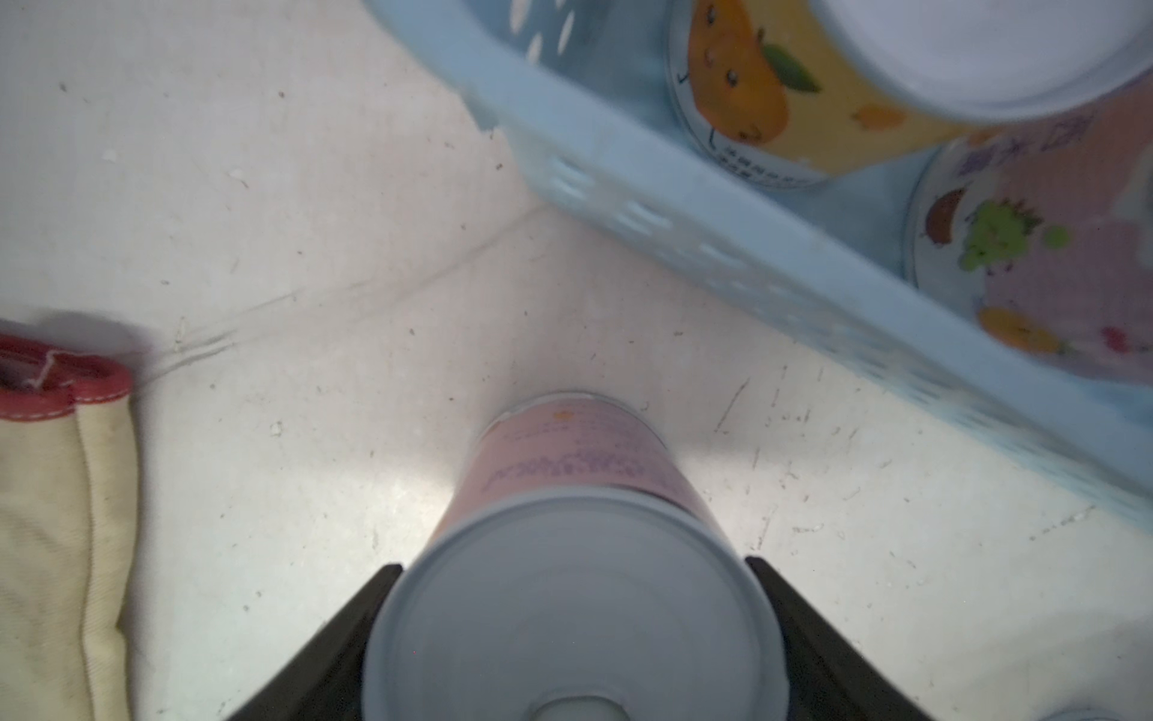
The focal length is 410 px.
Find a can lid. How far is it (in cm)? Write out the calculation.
Position in the image: (582, 607)
Edges: (385, 604), (770, 604)
Span in pixels = 770 − 385 = 385 px
Real span ≈ 6.9 cm
Distance = focal length × real span / span in pixels = 410 × 6.9 / 385 = 7.3 cm
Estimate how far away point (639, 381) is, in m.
0.129
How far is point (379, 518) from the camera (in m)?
0.130
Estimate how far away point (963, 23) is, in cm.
6.3
